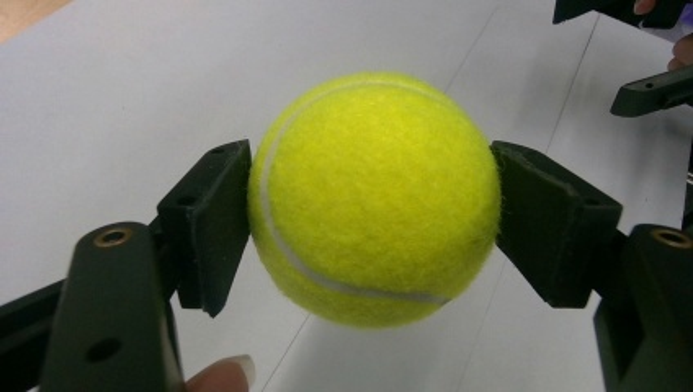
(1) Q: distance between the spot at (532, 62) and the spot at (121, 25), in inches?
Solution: Just about 14 in.
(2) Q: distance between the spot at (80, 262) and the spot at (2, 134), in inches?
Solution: Just about 9 in.
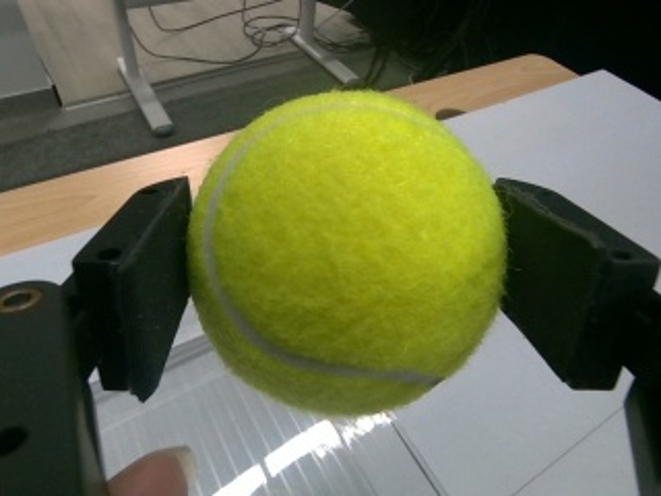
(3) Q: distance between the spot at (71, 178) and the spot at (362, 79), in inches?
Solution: Just about 67 in.
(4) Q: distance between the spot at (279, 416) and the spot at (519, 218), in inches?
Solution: Just about 8 in.
